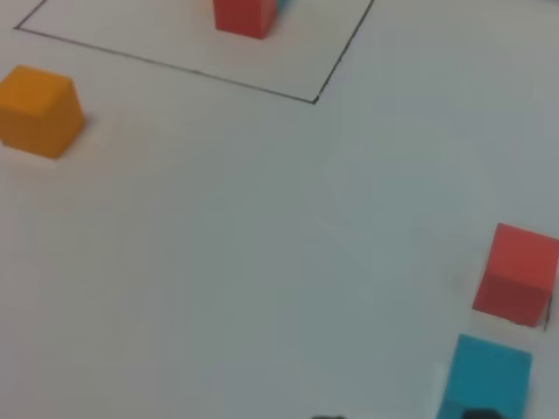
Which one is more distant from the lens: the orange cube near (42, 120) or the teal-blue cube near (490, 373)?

The orange cube, I'd say.

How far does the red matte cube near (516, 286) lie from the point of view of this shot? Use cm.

Its depth is about 40.8 cm.

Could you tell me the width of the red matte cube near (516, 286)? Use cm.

roughly 3.9 cm

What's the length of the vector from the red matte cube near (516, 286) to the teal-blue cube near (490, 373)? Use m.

Around 0.065 m.

